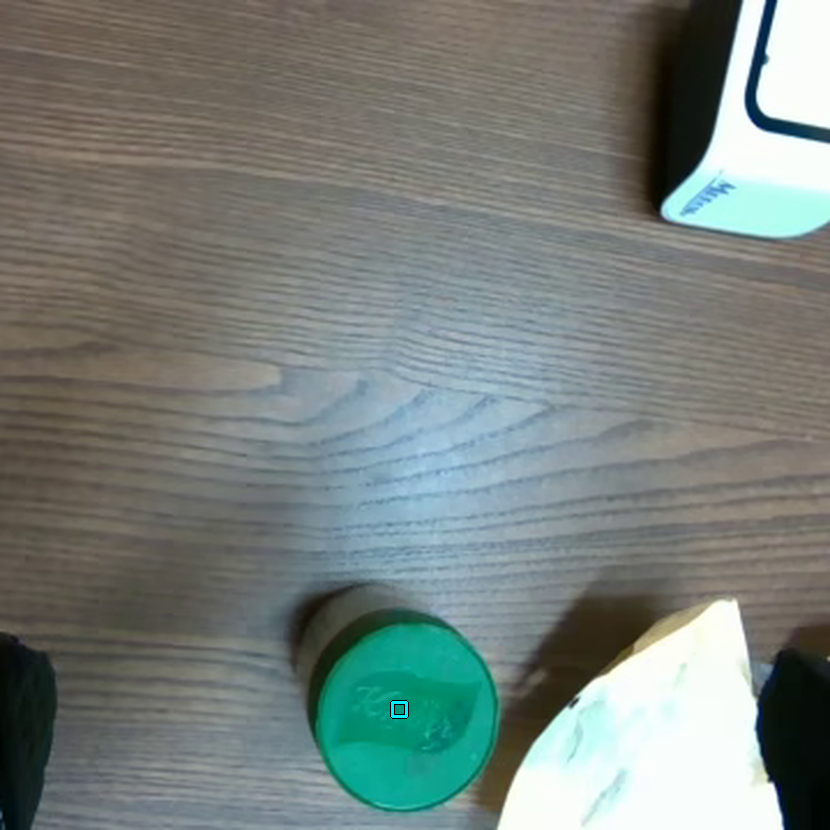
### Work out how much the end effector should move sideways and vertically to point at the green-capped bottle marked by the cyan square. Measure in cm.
Shift it 0.1 cm to the right and 13.2 cm down.

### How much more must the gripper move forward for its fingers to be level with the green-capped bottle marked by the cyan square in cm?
11.7 cm along the approach axis.

